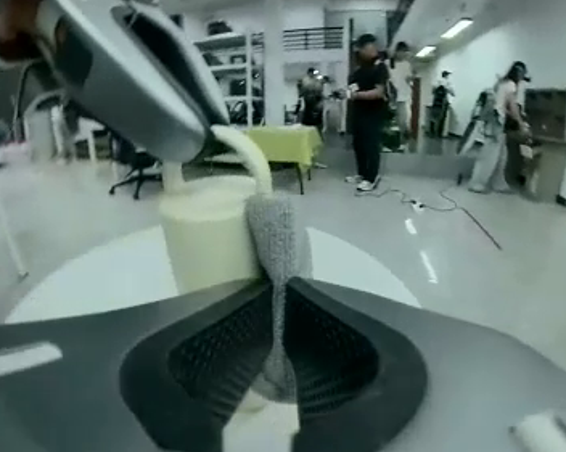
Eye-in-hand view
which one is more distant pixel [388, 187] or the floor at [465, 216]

Pixel [388, 187]

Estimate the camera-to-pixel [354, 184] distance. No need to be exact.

Approximately 9 ft

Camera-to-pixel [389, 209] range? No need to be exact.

Approximately 7 ft

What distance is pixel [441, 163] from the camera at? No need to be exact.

Approximately 10 ft

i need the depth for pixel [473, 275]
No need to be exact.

Approximately 4 ft

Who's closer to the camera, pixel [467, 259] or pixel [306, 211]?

Pixel [467, 259]

